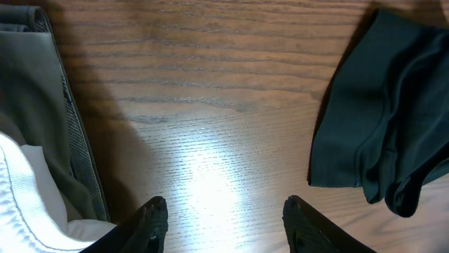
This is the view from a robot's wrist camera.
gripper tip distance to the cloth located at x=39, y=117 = 5.7 inches
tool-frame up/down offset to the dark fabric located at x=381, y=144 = down: 2.7 inches
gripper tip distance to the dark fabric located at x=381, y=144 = 10.3 inches
